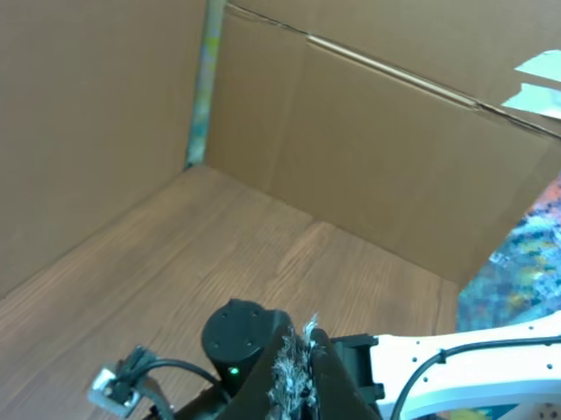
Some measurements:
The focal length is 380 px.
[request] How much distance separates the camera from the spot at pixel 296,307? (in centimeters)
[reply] Around 81.5 centimeters.
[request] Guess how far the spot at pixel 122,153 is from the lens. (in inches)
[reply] About 32.5 inches from the camera.
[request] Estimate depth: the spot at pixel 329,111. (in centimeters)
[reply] Its depth is about 90.7 centimeters.
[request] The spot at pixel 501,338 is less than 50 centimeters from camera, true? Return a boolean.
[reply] true
